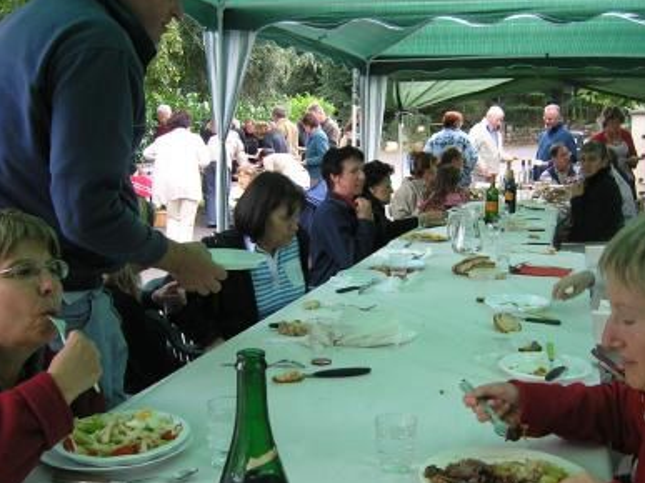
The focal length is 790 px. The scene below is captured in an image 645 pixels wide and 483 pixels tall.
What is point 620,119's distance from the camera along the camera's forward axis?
9.63m

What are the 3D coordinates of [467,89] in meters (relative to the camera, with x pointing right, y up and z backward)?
(2.36, 2.47, -12.85)

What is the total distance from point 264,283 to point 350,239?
45.1 inches

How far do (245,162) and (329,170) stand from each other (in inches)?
288

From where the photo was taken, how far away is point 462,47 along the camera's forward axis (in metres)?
9.28

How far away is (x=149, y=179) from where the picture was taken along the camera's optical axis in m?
11.7

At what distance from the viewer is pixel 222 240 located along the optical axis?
336 centimetres

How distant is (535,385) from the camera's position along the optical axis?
1538 mm

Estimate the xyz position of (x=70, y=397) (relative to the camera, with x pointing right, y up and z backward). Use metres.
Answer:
(-0.42, -0.26, -1.32)

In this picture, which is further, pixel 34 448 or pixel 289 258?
pixel 289 258

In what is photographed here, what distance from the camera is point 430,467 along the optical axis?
1351 mm

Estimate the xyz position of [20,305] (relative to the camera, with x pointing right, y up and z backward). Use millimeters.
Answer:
(-568, -122, -1523)

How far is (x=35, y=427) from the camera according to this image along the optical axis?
1.27 meters

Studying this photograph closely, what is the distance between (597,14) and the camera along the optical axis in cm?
564

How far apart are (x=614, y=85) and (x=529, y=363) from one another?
11101 millimetres

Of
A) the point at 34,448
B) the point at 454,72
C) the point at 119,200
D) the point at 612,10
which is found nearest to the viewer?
the point at 34,448

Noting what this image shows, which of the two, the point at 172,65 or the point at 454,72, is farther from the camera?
the point at 172,65

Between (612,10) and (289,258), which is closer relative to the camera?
(289,258)

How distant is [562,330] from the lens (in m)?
2.51

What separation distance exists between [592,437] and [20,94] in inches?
61.6

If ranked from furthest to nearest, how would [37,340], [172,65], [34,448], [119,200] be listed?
[172,65] → [119,200] → [37,340] → [34,448]

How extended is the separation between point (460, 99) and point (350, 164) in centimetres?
916

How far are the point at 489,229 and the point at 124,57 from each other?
10.4 ft
